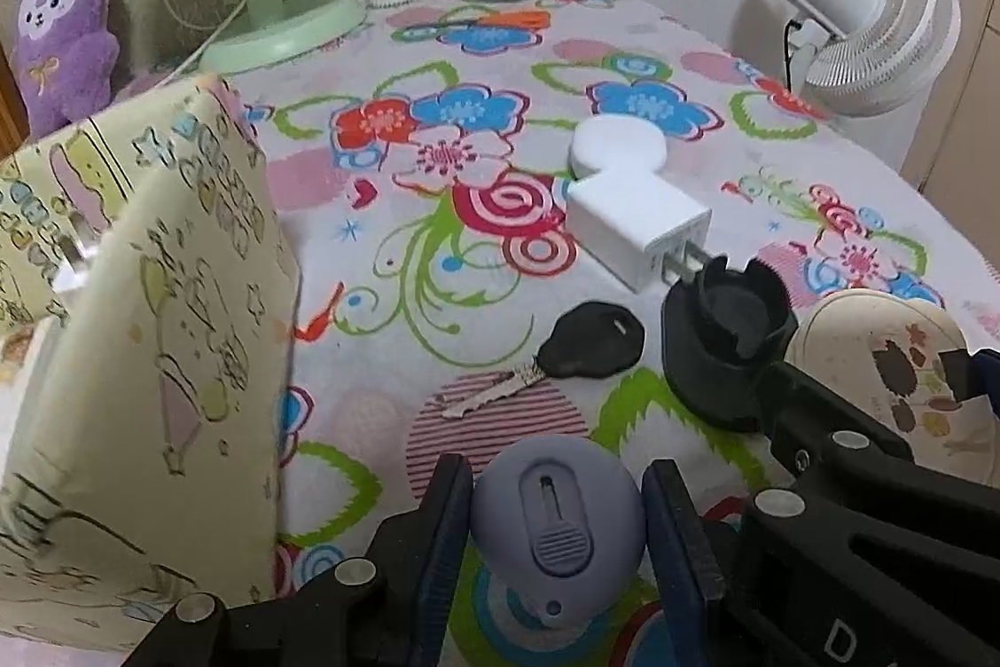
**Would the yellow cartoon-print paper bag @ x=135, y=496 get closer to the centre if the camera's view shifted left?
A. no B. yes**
B

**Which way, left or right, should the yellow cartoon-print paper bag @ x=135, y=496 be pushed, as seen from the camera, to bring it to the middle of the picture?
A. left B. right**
B

